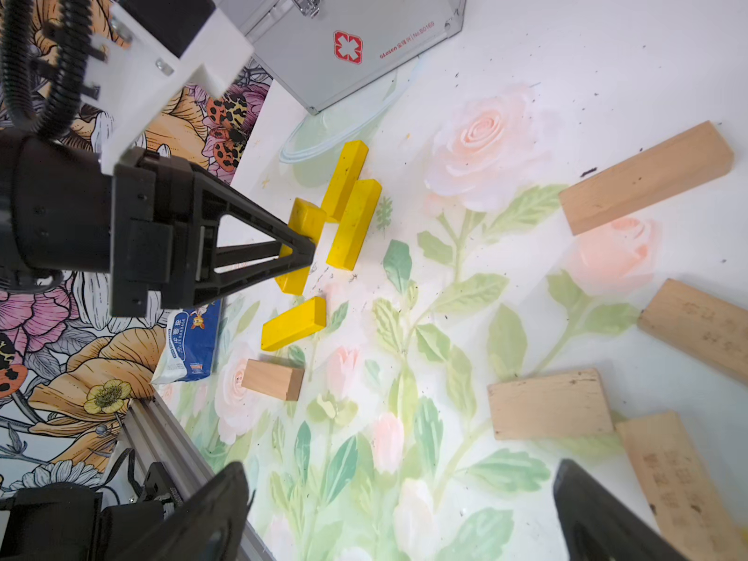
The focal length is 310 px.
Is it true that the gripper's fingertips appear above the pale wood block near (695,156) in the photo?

no

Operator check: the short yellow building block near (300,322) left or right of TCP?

left

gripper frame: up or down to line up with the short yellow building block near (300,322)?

down

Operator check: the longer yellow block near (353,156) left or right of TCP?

left

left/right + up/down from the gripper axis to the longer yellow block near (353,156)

left by 0.055 meters, then up by 0.058 meters

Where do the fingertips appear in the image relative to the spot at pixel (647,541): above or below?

above

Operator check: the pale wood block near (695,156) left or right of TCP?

right

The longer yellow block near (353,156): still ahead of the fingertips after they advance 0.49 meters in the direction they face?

no

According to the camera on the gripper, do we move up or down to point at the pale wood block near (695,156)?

up

